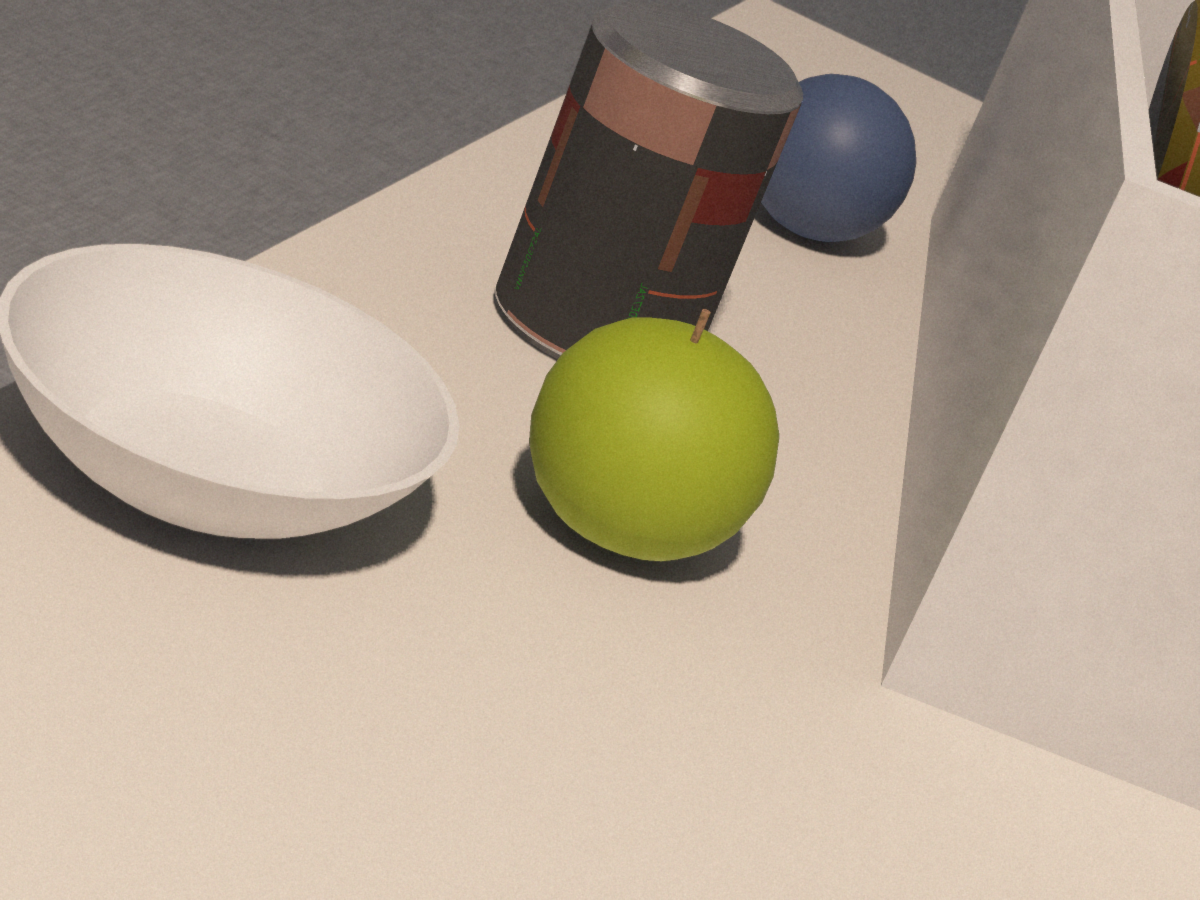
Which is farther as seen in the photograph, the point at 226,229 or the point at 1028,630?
the point at 226,229

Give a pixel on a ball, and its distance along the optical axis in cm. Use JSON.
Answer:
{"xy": [842, 161], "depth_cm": 101.1}

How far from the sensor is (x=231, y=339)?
77.5 cm

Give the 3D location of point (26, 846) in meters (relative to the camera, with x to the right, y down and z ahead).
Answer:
(-0.127, 0.088, 0.578)

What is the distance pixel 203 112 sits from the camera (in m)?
2.54

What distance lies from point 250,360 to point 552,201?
0.14m

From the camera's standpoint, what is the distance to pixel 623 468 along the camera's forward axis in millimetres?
741

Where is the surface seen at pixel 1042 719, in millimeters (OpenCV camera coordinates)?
(129, 79, 764)

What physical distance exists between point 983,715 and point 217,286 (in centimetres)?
25.9

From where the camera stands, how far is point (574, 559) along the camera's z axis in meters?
0.77

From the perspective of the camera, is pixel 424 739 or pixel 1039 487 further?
pixel 1039 487

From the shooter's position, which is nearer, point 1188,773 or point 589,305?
point 1188,773

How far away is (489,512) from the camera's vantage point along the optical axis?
0.78 m

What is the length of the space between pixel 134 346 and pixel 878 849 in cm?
25.9

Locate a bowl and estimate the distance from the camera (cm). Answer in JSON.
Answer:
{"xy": [222, 389], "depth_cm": 77.0}

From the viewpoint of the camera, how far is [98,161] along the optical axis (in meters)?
2.36

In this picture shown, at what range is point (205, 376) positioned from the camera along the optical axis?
77.0 cm

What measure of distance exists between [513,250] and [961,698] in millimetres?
230

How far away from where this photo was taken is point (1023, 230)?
0.84 metres
